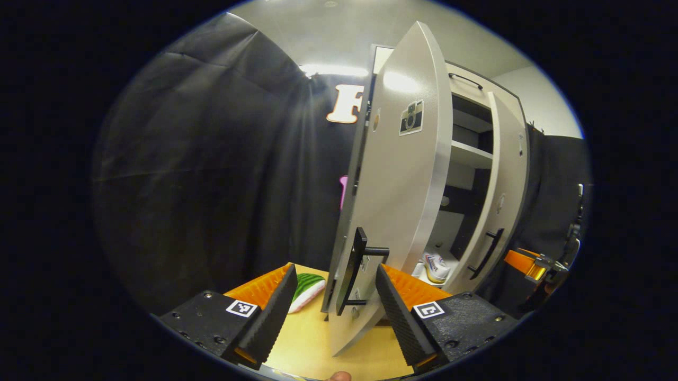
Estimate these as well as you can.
**Question:** Which is closest to the camera between the point at column 335, row 122 and the point at column 430, row 178?
**Answer:** the point at column 430, row 178

**Question:** ok so the point at column 435, row 132 and the point at column 292, row 116, which one is further away from the camera in this shot
**Answer:** the point at column 292, row 116

**Question:** Which has the lower depth value, the point at column 227, row 297 or the point at column 392, row 277?
**Answer:** the point at column 227, row 297

**Question:** Based on this photo, what's the distance between the point at column 335, row 122 and the point at column 227, row 297?
**Answer:** approximately 75.4 centimetres

**Question:** I'd like the distance from the camera to the point at column 256, row 301.
**Answer:** approximately 6.9 centimetres

**Question:** Next, the distance between the point at column 435, row 132 and the point at column 430, row 178.
**Answer:** approximately 3.9 centimetres

